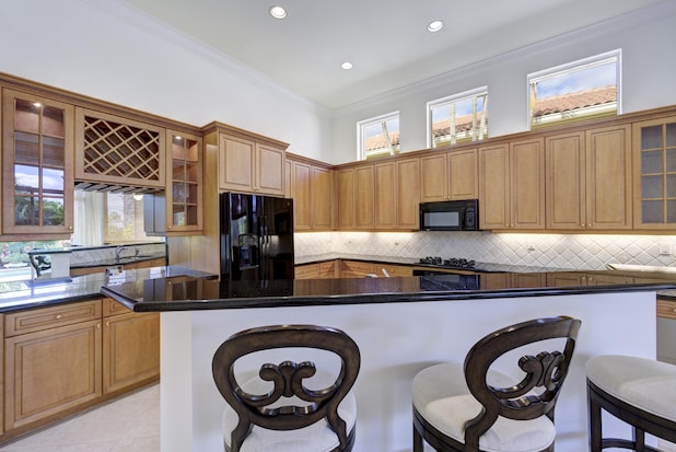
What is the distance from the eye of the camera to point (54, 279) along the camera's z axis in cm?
260

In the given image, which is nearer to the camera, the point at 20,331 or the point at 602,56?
the point at 20,331

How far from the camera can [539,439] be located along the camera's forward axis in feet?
3.03

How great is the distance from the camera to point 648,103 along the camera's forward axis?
298 cm

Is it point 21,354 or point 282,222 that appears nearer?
point 21,354

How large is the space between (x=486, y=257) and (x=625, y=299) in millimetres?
2590

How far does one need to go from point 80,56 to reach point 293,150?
2.72 m

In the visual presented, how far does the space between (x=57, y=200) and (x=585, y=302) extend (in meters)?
3.51

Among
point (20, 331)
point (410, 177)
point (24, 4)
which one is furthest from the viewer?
point (410, 177)

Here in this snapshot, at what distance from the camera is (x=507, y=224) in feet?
11.6

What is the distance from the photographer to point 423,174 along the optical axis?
13.7ft

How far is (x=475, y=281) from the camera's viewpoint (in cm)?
136

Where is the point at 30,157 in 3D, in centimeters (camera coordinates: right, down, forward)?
(-228, -51, 210)

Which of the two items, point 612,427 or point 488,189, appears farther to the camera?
point 488,189

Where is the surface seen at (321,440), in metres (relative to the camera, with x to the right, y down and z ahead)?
(-0.05, 0.64, 0.87)

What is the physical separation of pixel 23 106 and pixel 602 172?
16.8 ft

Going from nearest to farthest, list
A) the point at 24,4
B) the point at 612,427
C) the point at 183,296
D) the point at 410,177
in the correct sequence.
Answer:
1. the point at 183,296
2. the point at 612,427
3. the point at 24,4
4. the point at 410,177

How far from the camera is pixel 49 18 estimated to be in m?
2.39

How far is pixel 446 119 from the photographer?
4279mm

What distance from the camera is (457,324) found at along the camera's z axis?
4.37ft

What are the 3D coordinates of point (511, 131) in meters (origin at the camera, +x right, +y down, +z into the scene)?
(2.19, -1.19, 3.69)

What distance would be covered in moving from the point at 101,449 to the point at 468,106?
514cm

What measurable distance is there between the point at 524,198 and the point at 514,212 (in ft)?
0.63
